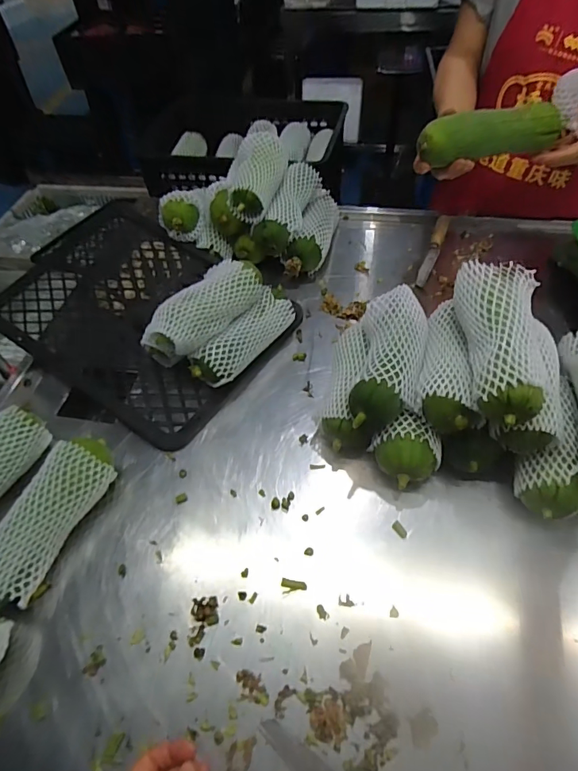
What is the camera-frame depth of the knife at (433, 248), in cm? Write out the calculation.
Edge pixels: (445, 216), (419, 288)
True span parallel to the image plane ≈ 14.9 cm
Span in the image = √((445 - 419)² + (288 - 216)²) = 77 px
Focal length ≈ 440 px
Distance from the camera = focal length × true span / span in the image = 440 × 14.9 / 77 = 85.1 cm
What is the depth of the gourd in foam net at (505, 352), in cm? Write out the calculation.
Edge pixels: (493, 263), (506, 423)
True span parallel to the image plane ≈ 19.0 cm
Span in the image = √((506 - 493)² + (423 - 263)²) = 161 px
Distance from the camera = focal length × true span / span in the image = 440 × 19.0 / 161 = 51.9 cm
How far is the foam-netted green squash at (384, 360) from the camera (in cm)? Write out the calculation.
Edge pixels: (400, 285), (377, 432)
True span parallel to the image plane ≈ 19.9 cm
Span in the image = √((400 - 377)² + (432 - 285)²) = 149 px
Distance from the camera = focal length × true span / span in the image = 440 × 19.9 / 149 = 58.8 cm
